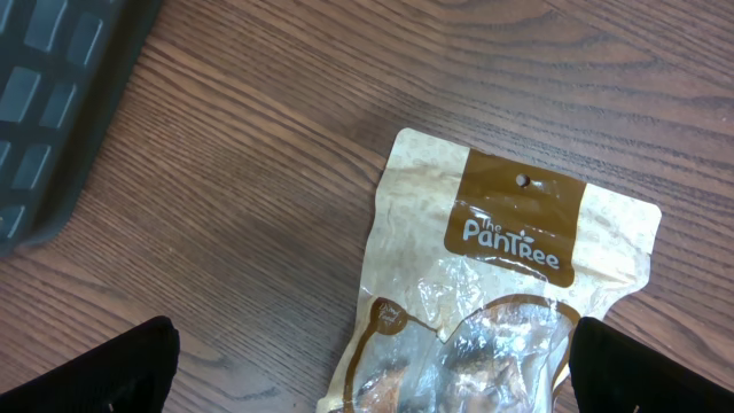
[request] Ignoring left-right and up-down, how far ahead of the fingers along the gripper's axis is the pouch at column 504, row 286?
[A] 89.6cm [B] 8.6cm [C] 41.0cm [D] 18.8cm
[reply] B
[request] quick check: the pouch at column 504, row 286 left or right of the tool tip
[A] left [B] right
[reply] B
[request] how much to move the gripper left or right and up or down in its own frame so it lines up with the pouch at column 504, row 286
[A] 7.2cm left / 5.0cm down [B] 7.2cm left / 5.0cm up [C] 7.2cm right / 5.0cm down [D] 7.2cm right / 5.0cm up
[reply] C
